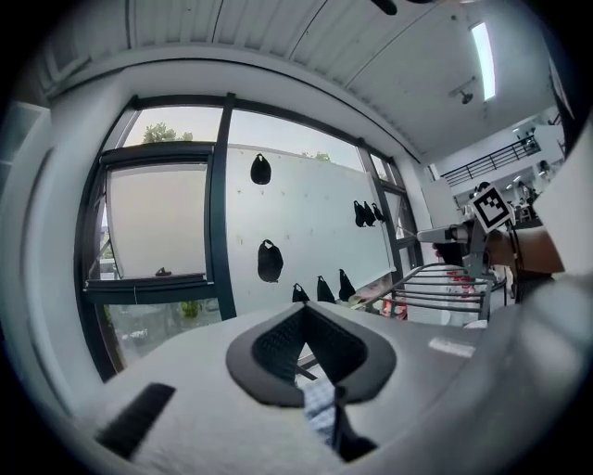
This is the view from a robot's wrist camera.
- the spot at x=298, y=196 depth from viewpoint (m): 1.029
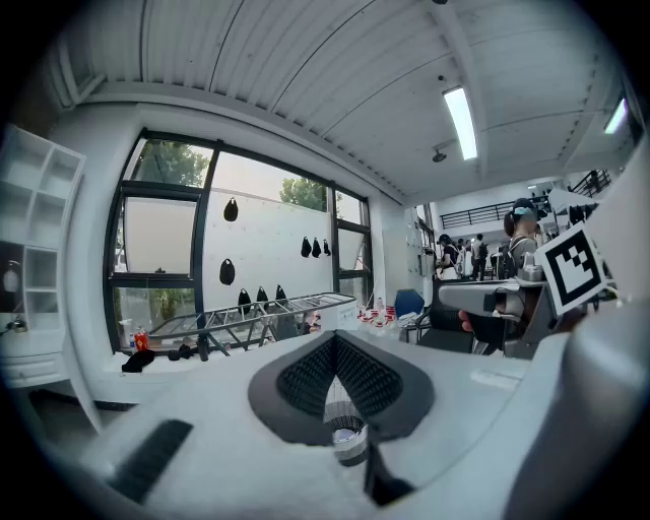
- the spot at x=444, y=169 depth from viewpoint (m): 2.164
